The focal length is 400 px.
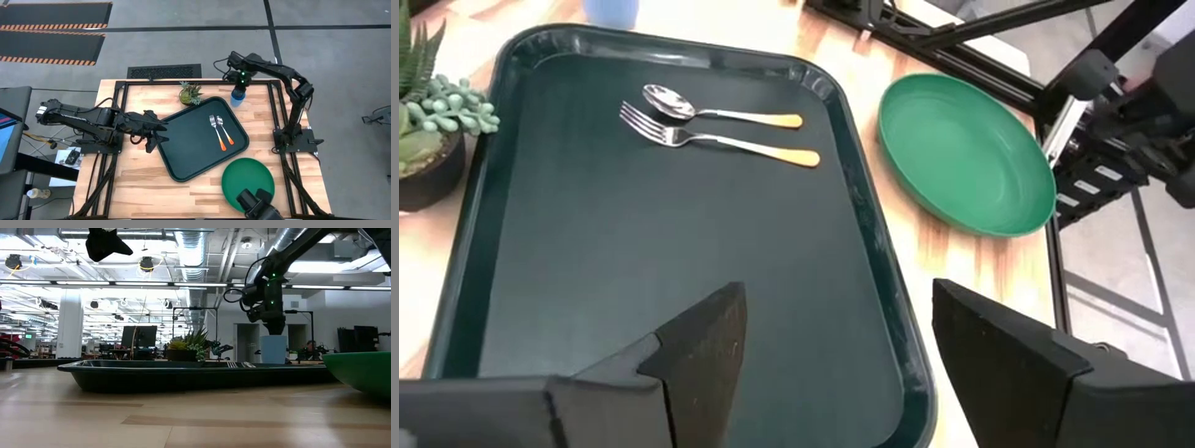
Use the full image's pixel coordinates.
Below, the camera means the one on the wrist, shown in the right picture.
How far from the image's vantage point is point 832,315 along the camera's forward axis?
1.213ft

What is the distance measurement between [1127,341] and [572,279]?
2.276 m

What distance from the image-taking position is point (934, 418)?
331 millimetres

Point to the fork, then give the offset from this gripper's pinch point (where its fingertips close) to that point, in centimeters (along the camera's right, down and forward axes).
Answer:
[723, 141], offset (-9.1, -10.9, 31.1)

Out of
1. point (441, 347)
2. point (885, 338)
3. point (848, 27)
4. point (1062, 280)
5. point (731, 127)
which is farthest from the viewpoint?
point (848, 27)

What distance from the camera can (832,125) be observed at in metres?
0.495

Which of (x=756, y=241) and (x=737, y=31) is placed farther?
(x=737, y=31)

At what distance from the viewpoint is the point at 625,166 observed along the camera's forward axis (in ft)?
1.239

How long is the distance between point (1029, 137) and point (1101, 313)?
171.6 cm

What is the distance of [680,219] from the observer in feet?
1.207

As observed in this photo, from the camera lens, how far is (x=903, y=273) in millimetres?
425

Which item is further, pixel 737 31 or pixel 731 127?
pixel 737 31

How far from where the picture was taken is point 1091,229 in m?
2.132

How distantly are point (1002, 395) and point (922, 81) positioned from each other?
0.572m

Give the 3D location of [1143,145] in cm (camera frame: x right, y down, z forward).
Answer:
(59.0, -14.0, 68.6)

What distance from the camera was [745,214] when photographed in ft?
1.289

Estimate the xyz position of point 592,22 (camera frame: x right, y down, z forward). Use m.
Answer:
(-0.236, -0.232, 0.452)

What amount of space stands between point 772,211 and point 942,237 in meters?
0.208

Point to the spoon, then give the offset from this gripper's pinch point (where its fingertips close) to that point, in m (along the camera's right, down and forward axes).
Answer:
[716, 113], offset (-0.102, -0.145, 0.332)
